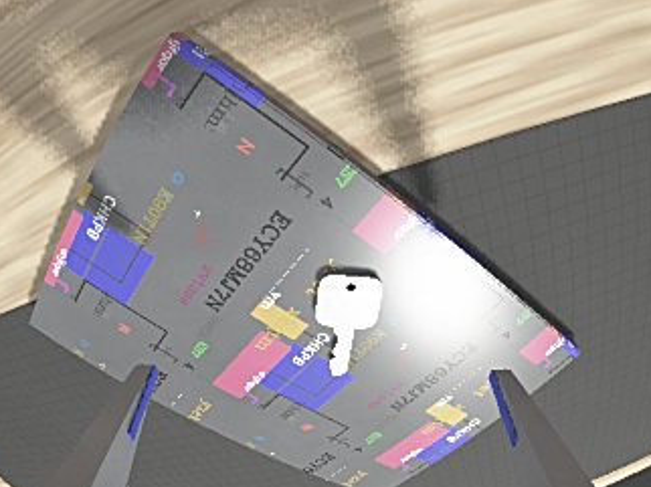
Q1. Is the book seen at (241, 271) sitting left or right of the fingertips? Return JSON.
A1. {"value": "left"}

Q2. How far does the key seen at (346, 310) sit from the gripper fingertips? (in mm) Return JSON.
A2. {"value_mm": 41}

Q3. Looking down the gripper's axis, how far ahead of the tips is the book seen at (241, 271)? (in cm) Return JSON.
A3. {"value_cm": 4}

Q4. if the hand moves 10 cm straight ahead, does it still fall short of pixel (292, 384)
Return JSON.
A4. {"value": false}

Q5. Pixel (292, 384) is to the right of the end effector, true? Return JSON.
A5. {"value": false}

